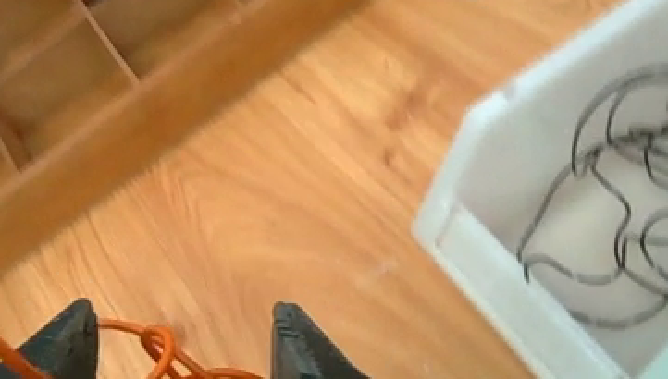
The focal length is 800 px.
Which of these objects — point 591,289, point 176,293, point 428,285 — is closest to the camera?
point 591,289

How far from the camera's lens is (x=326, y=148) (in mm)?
431

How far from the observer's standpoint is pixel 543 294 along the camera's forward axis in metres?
0.31

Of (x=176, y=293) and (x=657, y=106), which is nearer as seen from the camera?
(x=657, y=106)

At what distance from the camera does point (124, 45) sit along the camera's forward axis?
498 millimetres

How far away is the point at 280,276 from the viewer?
1.300ft

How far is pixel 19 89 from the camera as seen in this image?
1.566ft

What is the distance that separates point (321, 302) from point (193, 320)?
6.7 cm

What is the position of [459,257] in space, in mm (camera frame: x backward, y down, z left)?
(-334, 28, -50)

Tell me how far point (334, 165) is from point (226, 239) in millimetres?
69

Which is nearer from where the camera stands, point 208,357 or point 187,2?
point 208,357

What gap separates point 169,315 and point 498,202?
172 mm

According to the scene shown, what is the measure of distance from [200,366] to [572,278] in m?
0.17

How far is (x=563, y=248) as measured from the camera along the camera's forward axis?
362 millimetres

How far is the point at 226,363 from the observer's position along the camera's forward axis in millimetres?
379

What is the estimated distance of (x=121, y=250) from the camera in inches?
17.04

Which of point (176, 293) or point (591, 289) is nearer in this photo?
point (591, 289)

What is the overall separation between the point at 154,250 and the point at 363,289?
0.12m

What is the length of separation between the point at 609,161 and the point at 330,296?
0.14 meters

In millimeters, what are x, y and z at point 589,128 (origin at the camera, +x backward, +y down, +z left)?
(-351, -25, -104)

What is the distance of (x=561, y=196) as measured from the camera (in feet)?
1.23

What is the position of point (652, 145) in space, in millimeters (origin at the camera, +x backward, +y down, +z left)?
(-372, -19, -137)

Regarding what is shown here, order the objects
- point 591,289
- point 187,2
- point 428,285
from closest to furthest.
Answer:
1. point 591,289
2. point 428,285
3. point 187,2
